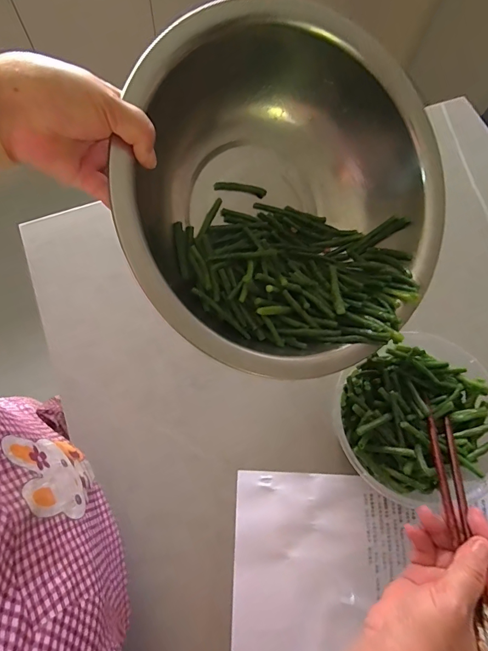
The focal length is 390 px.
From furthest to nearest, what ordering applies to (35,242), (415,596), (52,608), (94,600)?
(35,242) > (415,596) > (94,600) > (52,608)

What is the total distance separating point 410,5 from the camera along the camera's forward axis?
1.542 metres

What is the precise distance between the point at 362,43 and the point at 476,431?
37.3 centimetres

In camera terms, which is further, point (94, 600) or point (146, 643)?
point (146, 643)

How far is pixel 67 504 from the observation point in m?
0.286

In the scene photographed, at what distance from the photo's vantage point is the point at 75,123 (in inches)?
9.59

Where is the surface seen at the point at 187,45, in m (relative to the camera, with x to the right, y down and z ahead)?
(-0.044, -0.216, 0.294)

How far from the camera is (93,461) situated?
426 millimetres

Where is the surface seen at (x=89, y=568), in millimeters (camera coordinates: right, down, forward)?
(-109, 171, 269)

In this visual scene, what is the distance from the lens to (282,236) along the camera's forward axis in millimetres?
420

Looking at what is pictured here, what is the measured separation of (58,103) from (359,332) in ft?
0.968

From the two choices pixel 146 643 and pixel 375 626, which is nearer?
pixel 375 626

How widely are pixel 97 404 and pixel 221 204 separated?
269mm

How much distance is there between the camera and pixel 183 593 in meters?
0.400

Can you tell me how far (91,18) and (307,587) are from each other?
5.339 ft

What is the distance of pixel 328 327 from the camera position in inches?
14.74

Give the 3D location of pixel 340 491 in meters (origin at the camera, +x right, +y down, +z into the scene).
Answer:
(0.106, 0.184, 0.438)

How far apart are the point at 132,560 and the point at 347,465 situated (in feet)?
0.826

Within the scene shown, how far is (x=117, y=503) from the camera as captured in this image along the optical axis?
41.4cm

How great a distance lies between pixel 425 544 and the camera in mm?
345

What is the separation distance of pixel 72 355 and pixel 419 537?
0.403 m

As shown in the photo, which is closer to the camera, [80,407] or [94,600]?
[94,600]

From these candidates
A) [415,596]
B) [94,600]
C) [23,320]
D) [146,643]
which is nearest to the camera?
[94,600]
